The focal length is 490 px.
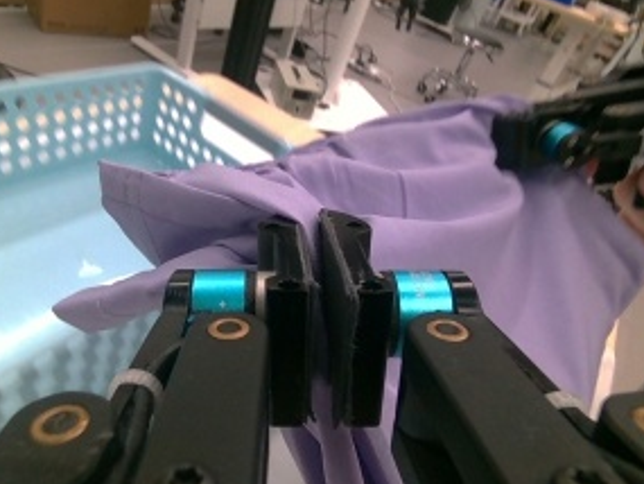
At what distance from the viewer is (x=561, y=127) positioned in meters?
0.212

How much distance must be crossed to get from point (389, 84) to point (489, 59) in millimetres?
1251

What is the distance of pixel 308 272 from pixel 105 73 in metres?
0.364

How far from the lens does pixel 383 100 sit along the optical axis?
2754mm

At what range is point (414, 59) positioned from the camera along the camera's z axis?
141.09 inches

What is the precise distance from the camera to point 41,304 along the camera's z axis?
292 mm

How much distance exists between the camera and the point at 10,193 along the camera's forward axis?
0.354m

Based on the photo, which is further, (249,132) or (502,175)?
(249,132)

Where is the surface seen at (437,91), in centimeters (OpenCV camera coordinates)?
(68.1, -90.2, 304.7)

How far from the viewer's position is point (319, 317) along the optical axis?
9.4 cm

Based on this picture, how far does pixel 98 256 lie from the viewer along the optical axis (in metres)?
0.340

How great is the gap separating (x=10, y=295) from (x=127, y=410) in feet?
0.943

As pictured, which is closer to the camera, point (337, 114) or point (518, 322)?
point (518, 322)

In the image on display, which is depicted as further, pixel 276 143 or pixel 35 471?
pixel 276 143

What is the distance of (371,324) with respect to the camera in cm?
8.3

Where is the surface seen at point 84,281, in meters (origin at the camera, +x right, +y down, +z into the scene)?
(-0.162, 0.027, 0.319)

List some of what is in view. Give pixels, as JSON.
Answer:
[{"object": "cloth", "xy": [453, 215]}]

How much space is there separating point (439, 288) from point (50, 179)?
38.3 cm
